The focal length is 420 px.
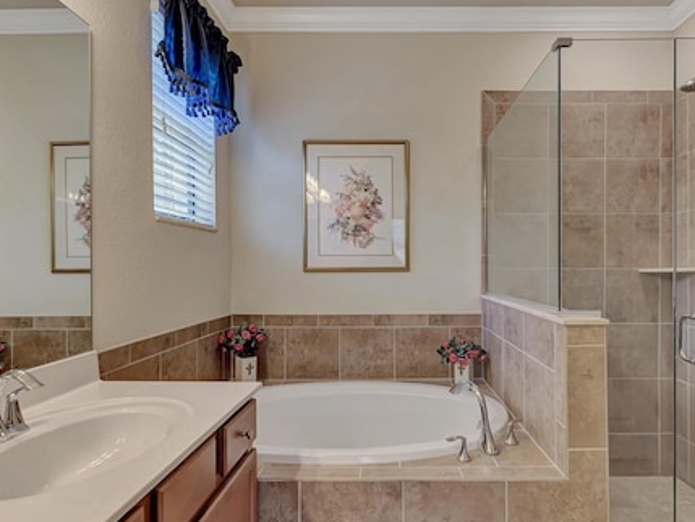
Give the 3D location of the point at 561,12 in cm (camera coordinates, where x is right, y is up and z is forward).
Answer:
(126, 146, 237)

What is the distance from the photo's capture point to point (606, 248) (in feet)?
7.47

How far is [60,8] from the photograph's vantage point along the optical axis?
132 cm

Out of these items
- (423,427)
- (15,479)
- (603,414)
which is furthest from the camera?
(423,427)

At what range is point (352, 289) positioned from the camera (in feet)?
8.44

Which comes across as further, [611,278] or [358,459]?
[611,278]

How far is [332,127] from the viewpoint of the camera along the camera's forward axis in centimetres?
258

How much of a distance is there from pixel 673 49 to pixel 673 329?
153cm

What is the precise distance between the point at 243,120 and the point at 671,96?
2467mm

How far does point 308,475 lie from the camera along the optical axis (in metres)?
1.42

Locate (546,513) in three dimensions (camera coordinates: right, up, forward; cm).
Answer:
(67, -84, 132)

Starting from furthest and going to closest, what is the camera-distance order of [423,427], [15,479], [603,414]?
1. [423,427]
2. [603,414]
3. [15,479]

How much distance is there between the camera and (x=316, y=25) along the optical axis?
101 inches

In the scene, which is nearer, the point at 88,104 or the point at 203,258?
the point at 88,104

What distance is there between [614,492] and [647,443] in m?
0.39

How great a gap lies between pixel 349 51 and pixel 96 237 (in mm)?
1823

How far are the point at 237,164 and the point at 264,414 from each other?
1.45m

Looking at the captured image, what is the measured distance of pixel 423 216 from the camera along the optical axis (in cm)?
253

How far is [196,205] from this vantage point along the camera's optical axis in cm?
221

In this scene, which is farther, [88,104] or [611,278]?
[611,278]

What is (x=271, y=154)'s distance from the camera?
2.61 meters

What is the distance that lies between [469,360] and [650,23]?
7.45ft

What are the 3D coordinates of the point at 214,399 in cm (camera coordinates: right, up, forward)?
(-37, -39, 122)
